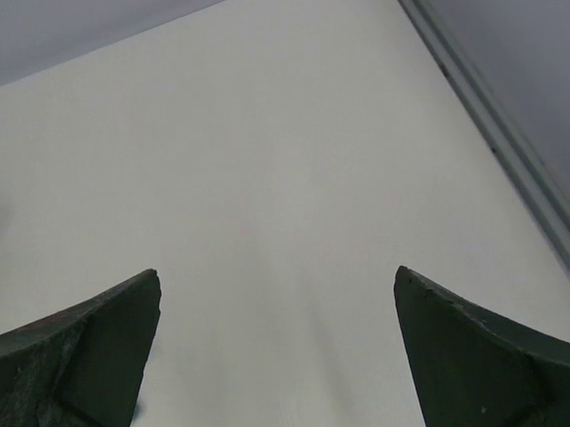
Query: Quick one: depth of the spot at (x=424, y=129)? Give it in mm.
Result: around 458 mm
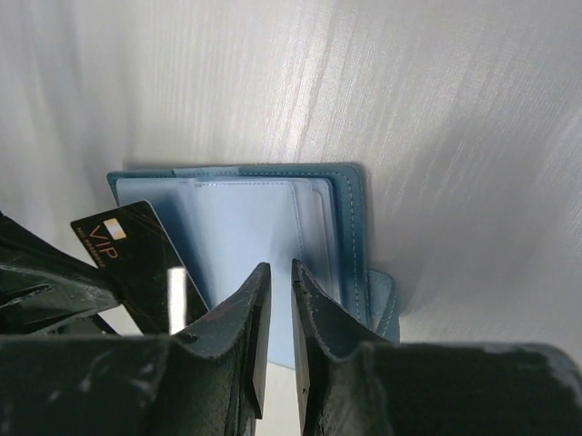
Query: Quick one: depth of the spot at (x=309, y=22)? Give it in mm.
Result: around 122 mm
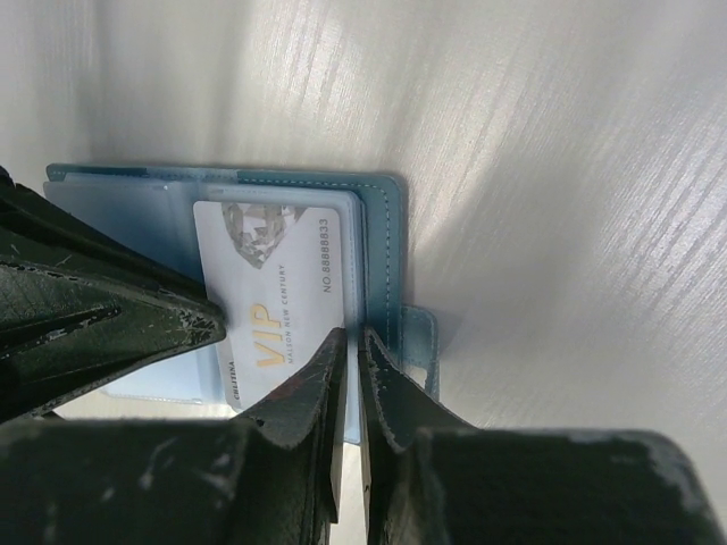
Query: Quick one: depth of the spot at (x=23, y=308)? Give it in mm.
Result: around 135 mm
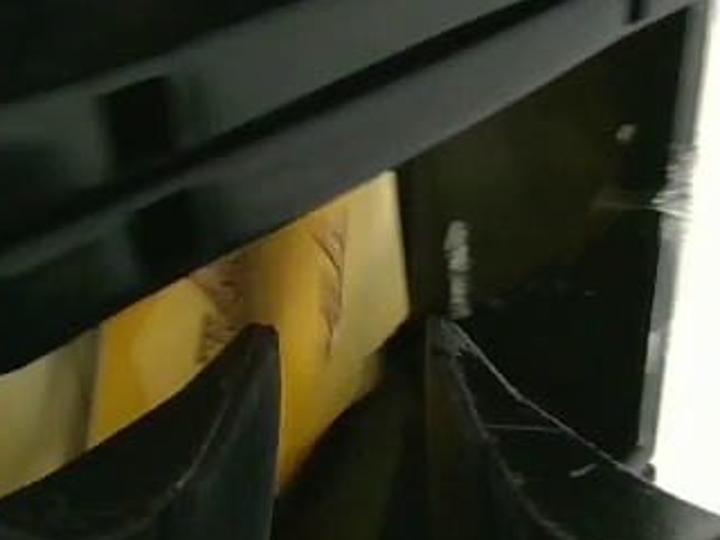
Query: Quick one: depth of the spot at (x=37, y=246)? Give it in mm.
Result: around 65 mm
